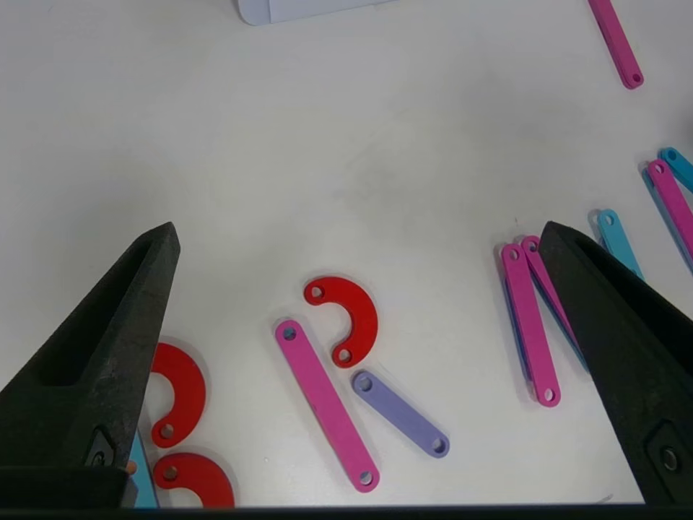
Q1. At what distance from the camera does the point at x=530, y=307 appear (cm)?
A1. 37.6 cm.

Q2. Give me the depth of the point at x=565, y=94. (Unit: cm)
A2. 44.6 cm.

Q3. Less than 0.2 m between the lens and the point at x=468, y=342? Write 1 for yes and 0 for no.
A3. 0

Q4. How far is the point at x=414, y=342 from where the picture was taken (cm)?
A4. 36.0 cm.

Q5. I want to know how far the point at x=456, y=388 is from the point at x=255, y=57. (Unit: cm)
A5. 31.2 cm.

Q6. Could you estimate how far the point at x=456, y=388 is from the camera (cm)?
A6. 36.1 cm.

